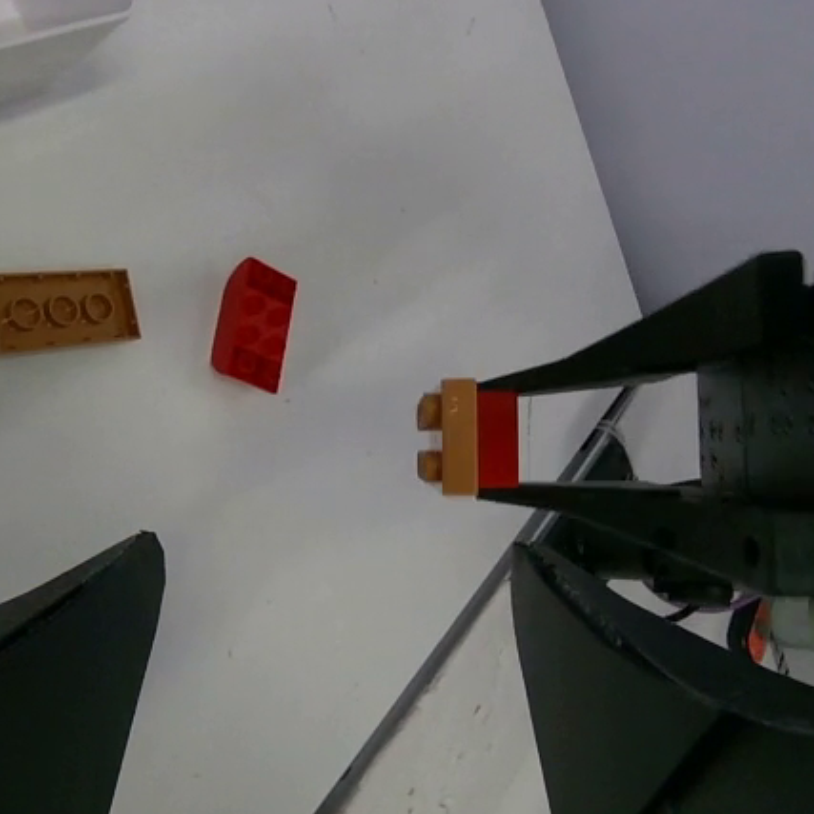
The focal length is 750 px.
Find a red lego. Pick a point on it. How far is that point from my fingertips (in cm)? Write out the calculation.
Where the fingertips would meet: at (333, 551), depth ~ 14.9 cm
Red lego: at (258, 300), depth ~ 37.7 cm
Ahead = object depth - fingertip depth = 37.7 - 14.9 = 22.8 cm
Right of the fingertips ~ -4.7 cm
Down from the fingertips ~ -9.9 cm
Distance = sqrt(ahead**2 + right**2 + down**2) = sqrt(22.8**2 + (-4.7)**2 + (-9.9)**2) = 25.3 cm
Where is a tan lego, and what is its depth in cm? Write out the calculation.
Pixel: (33, 313)
Edge pixels: (53, 273), (62, 347)
Apparent size = sqrt((62 - 53)**2 + (347 - 273)**2) = 75 px
Real size ~ 3.1 cm
Distance = focal length * real size / apparent size = 750 * 3.1 / 75 = 31.0 cm
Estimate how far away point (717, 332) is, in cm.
18.8
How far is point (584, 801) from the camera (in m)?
0.10
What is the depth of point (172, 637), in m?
0.35
